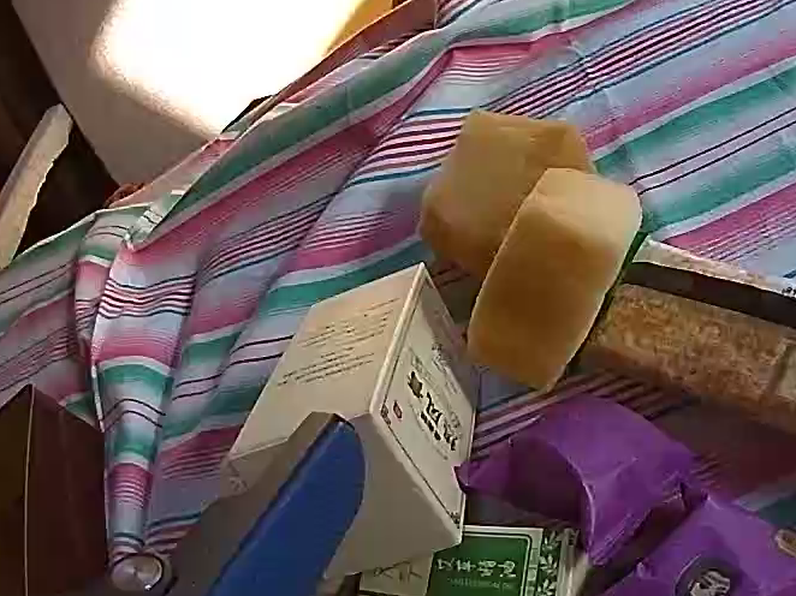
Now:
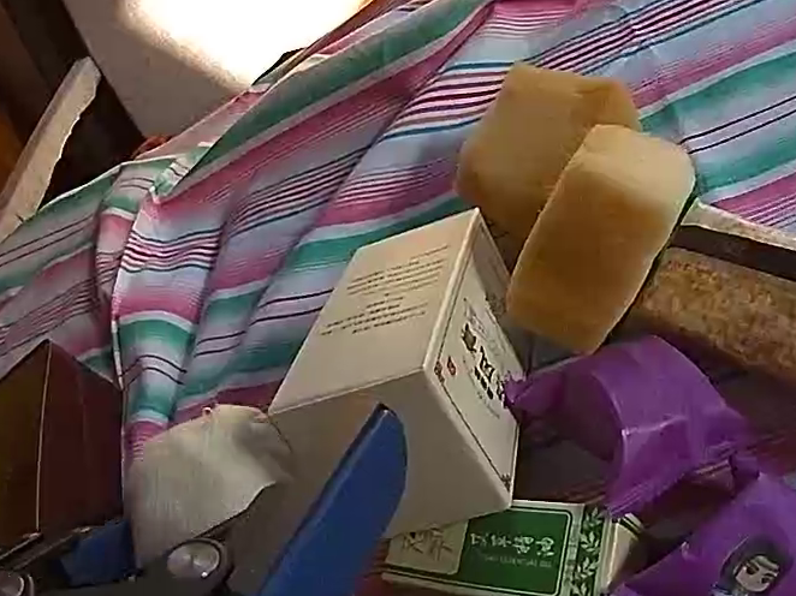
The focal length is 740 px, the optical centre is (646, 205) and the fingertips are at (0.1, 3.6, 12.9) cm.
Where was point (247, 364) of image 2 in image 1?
[222, 407]
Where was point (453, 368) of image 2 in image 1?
[399, 412]
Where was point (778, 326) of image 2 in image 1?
[726, 355]
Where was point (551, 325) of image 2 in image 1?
[507, 362]
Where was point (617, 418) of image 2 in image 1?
[571, 448]
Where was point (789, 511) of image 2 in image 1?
[738, 529]
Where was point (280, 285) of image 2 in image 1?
[253, 329]
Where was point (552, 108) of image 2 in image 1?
[507, 153]
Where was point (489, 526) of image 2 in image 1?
[454, 554]
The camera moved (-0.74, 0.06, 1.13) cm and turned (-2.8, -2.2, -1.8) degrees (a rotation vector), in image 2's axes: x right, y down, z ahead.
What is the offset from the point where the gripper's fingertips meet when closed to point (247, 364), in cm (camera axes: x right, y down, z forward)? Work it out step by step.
Same point in image 1: (222, 407)
Lens distortion: too large to triangulate
Depth by eye ~ 29.0 cm
Right of the camera ~ -17.8 cm
Down from the camera ~ 7.1 cm
Offset = (right, down, depth) - fingertips = (-17.8, 7.1, 29.0) - (0.1, 3.6, 12.9) = (-17.9, 3.5, 16.1) cm
If I closed now, would that point be between the fingertips? no
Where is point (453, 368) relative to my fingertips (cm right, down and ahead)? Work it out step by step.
Same point in image 1: (399, 412)
Lens distortion: too large to triangulate
Depth by eye ~ 18.5 cm
Right of the camera ~ -5.0 cm
Down from the camera ~ 4.2 cm
Offset = (right, down, depth) - fingertips = (-5.0, 4.2, 18.5) - (0.1, 3.6, 12.9) = (-5.1, 0.6, 5.6) cm
If I closed now, would that point be between the fingertips? no
